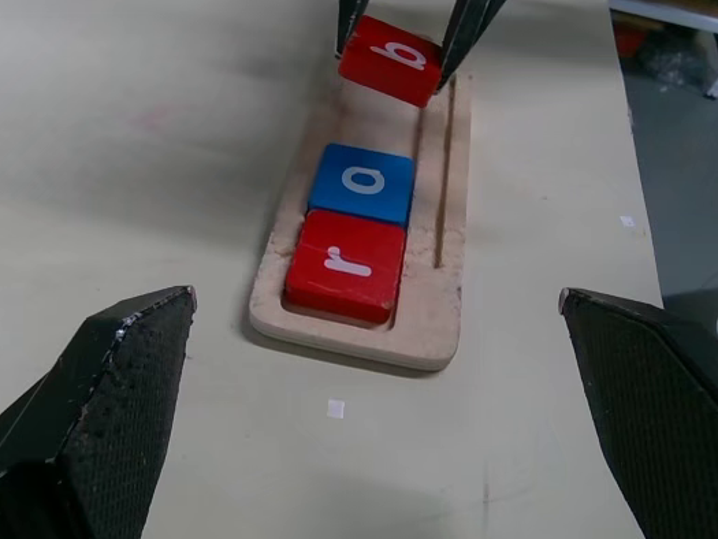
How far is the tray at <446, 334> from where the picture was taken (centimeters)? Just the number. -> 14.2
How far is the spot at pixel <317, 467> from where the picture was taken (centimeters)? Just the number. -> 12.6
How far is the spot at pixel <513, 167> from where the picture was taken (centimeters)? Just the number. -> 20.5
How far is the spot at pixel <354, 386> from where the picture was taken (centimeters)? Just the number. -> 14.2
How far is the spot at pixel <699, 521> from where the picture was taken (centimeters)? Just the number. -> 6.7
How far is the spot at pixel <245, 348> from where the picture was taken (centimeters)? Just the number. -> 14.7
